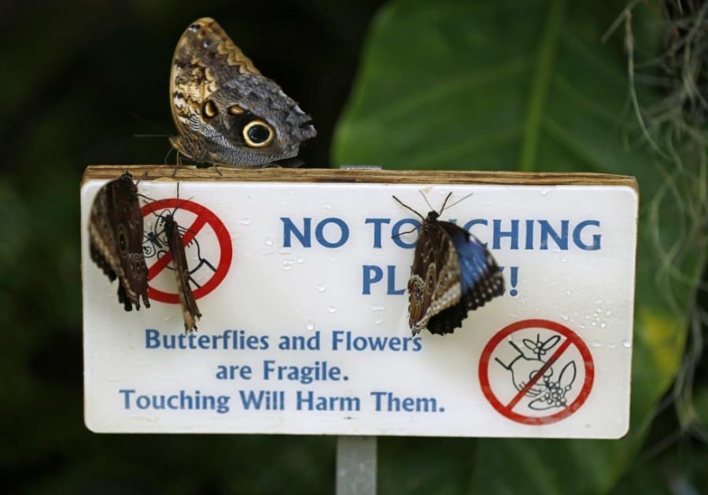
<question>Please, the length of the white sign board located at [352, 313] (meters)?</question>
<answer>0.302 meters</answer>
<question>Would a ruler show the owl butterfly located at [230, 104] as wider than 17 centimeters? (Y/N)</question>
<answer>N</answer>
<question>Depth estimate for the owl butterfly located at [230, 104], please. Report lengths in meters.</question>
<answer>0.718 meters</answer>
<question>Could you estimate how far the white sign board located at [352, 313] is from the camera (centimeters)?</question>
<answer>72.9 centimeters</answer>
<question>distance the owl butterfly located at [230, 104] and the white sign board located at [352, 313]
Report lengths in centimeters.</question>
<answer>13.3 centimeters</answer>
